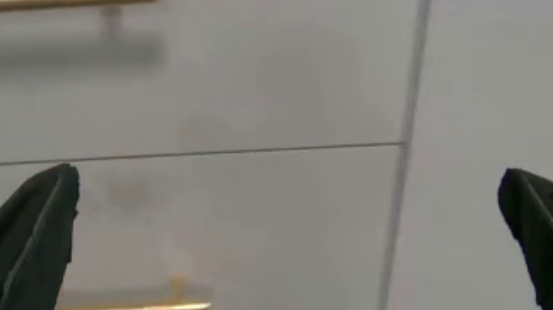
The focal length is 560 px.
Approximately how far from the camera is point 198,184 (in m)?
0.377

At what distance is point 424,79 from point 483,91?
0.042 m

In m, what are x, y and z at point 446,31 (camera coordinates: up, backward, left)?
(0.070, -0.329, -0.096)

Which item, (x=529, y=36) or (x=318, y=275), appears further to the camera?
(x=318, y=275)

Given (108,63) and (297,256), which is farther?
(297,256)

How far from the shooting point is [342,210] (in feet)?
1.340

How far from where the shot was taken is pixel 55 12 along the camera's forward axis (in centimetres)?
29.1

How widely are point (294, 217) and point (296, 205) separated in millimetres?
12

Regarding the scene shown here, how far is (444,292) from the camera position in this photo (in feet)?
1.601

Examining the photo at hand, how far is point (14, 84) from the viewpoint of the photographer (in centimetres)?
31.2

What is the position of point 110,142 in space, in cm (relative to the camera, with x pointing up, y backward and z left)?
(0.8, -34.7, 10.5)

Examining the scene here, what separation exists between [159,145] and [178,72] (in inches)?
2.15

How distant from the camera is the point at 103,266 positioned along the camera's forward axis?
0.417 metres

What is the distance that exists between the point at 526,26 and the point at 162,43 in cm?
20.7

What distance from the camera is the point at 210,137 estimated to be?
13.92 inches

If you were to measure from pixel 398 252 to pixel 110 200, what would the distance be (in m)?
0.227

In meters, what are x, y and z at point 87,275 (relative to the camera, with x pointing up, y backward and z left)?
(-0.094, -0.421, 0.147)

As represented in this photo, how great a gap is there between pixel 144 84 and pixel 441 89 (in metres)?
0.180

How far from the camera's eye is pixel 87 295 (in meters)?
0.437

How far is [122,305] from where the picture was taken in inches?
17.66

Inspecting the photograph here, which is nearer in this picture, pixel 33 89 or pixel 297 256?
pixel 33 89
